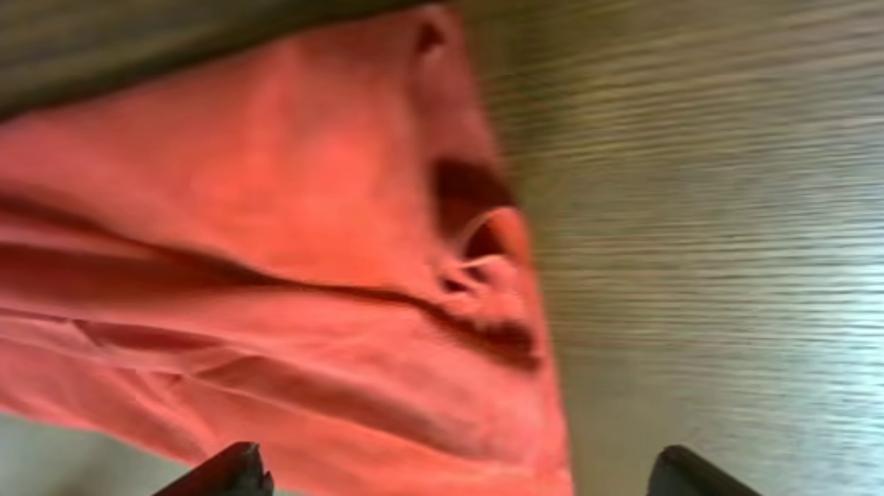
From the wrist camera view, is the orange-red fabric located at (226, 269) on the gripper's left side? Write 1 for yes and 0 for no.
1

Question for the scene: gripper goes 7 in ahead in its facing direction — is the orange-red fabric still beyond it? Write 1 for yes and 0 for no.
0

